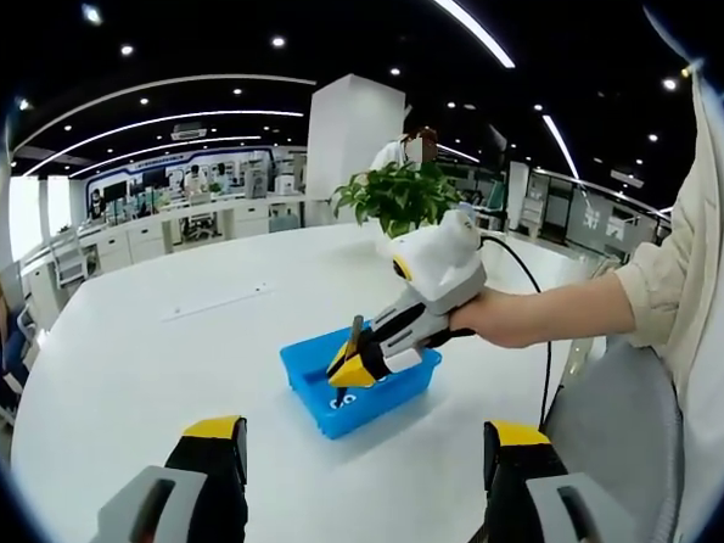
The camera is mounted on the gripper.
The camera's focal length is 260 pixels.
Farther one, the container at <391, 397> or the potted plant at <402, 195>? The potted plant.
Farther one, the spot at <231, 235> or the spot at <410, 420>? The spot at <231, 235>.
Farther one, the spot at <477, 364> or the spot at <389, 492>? The spot at <477, 364>.
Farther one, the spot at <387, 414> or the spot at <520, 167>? The spot at <520, 167>.
